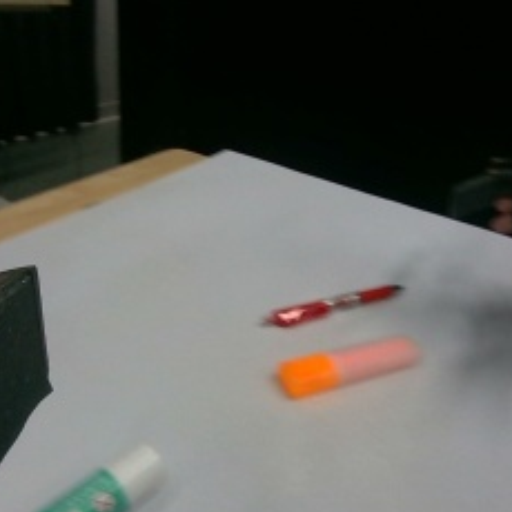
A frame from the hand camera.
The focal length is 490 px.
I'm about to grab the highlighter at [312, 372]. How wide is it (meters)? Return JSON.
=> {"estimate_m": 0.025}
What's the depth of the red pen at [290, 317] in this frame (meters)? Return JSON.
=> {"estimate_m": 0.393}
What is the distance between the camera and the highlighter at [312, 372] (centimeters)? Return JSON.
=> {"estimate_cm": 33.1}
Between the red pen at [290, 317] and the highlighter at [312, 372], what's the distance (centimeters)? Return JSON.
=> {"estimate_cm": 7.0}
